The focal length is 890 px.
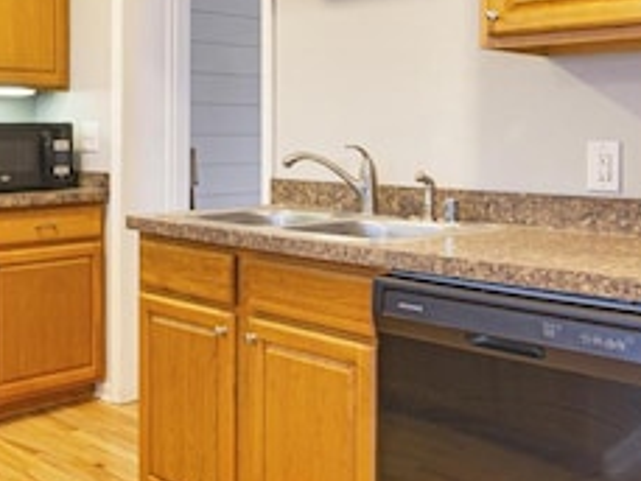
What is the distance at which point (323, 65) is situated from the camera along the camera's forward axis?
2882 millimetres

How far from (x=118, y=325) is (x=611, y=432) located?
100 inches

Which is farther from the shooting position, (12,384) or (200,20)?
(200,20)

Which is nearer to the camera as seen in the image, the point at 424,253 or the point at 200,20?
the point at 424,253

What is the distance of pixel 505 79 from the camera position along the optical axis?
2.46m

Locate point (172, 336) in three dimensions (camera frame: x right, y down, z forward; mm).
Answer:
(-418, 266, 2446)

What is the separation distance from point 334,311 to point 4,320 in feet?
6.14

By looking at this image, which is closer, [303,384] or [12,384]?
[303,384]

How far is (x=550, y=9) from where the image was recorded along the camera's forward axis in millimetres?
2016

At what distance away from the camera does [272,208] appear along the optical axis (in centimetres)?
291

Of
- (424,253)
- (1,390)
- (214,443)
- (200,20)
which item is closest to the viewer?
(424,253)

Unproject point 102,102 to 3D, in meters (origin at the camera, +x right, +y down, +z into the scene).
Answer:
(-0.96, -0.61, 3.75)

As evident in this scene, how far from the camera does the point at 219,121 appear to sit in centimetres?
462

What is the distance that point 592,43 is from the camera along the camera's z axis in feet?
6.80

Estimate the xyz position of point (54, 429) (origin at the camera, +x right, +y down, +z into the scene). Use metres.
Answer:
(-1.06, 0.74, 3.43)

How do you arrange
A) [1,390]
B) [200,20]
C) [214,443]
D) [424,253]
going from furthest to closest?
1. [200,20]
2. [1,390]
3. [214,443]
4. [424,253]

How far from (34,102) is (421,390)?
2893 millimetres

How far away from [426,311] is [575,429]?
0.35 metres

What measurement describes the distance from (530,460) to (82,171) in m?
2.67

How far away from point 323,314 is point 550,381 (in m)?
0.56

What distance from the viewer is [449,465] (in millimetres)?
1825

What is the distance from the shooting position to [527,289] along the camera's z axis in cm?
171

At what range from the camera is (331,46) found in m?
2.85
